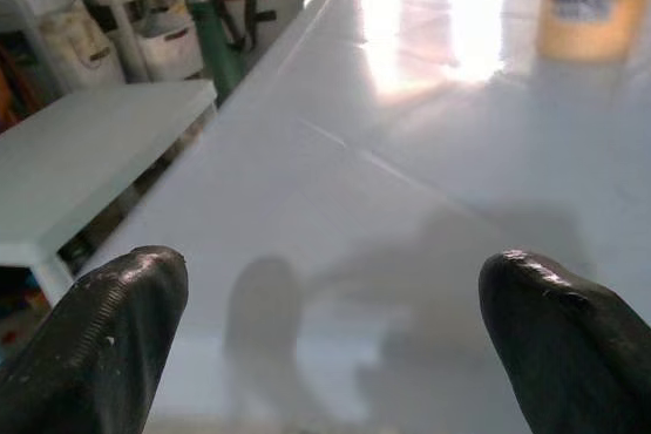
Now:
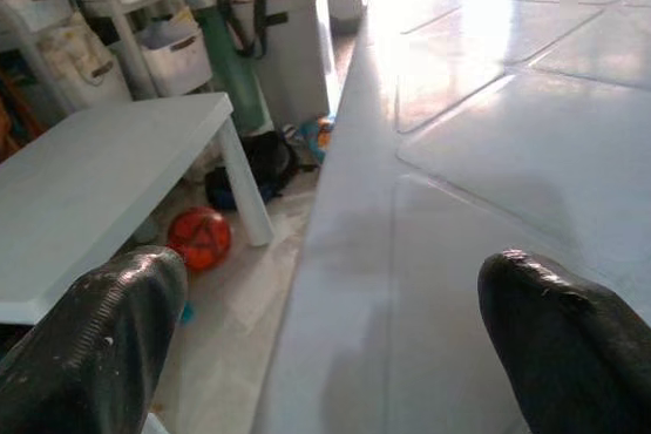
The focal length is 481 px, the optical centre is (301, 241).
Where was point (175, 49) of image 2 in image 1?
[169, 39]
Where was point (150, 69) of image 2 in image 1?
[145, 56]
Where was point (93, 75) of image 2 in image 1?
[90, 59]
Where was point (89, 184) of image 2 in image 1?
[80, 154]
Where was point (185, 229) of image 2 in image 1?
hidden
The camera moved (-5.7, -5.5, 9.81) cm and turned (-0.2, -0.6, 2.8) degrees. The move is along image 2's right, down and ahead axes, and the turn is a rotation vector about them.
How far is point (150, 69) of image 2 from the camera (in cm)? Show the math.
Same point in image 1: (145, 56)
Lens distortion: small
Without the rotation = (145, 56) rotated by (0.2, 0.6, -2.8) degrees = (141, 62)
Disparity in x = 141 - 150 = -9 px, too small to triangulate
Estimated depth: about 134.2 cm
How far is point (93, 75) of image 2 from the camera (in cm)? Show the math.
Same point in image 1: (90, 59)
Lens distortion: small
Without the rotation = (90, 59) rotated by (0.2, 0.6, -2.8) degrees = (87, 68)
Disparity in y = 68 - 75 = -7 px, too small to triangulate
Estimated depth: about 126.0 cm
